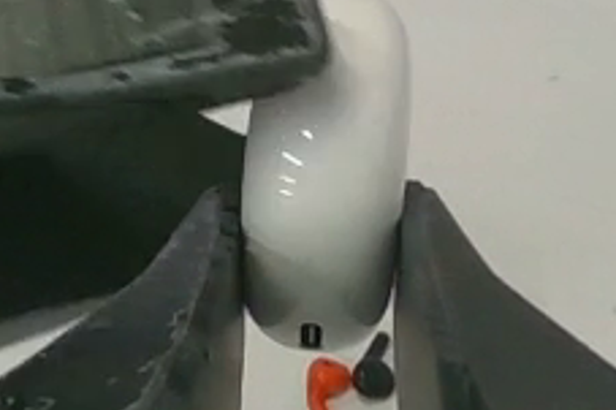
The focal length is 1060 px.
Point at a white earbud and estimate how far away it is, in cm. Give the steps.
Position in the image: (324, 150)
Opposite edges: (244, 162), (403, 178)
Apparent size = √((403 - 244)² + (178 - 162)²) = 160 px
True size ≈ 2.0 cm
Depth = focal length · true size / apparent size = 1060 · 2.0 / 160 = 13.2 cm
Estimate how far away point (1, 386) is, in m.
0.08
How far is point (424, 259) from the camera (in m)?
0.12
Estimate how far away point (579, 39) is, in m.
0.56
